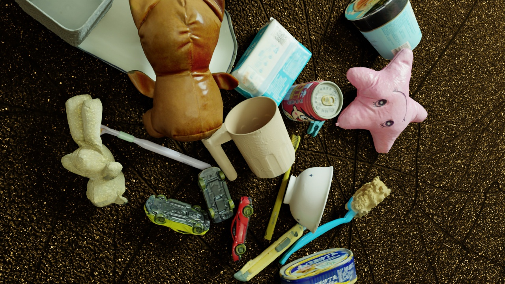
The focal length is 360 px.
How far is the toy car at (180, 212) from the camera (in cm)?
55.1
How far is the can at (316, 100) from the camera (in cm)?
60.8
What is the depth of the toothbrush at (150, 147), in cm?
54.4
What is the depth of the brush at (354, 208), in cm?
66.5
